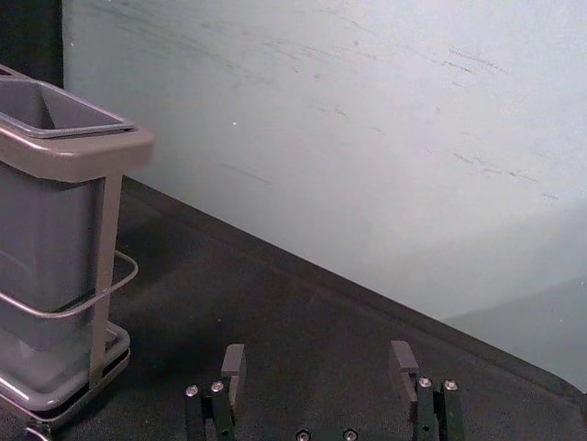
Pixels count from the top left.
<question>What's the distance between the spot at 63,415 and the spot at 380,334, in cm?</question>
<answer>Approx. 26.6cm.</answer>
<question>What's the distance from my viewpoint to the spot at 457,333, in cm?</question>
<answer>Approx. 39.5cm.</answer>
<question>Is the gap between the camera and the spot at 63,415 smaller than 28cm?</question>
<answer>Yes.</answer>
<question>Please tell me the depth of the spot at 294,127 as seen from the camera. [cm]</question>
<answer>Approx. 68.9cm.</answer>
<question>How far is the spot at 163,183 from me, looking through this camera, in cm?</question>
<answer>Approx. 84.1cm.</answer>
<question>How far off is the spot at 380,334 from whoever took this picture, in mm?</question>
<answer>Approx. 356mm.</answer>
